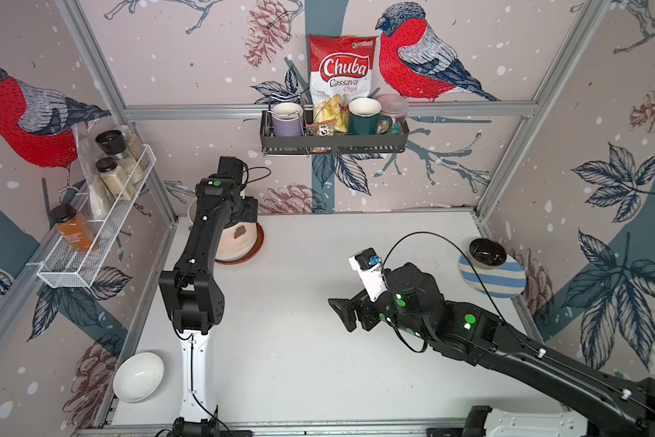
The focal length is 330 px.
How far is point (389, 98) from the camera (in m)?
0.879
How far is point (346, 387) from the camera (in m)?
0.838
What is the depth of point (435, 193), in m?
1.254
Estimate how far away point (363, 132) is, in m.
0.850
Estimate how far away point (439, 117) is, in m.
1.014
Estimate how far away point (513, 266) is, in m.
1.061
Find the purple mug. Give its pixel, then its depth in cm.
(287, 117), 81.0 cm
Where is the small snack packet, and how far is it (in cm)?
(321, 129), 86.0 cm
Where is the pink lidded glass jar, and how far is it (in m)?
(394, 106), 0.862 m
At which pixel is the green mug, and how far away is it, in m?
(364, 114), 0.807 m
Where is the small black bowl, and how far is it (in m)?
(485, 253), 1.078 m
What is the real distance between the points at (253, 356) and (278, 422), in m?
0.176
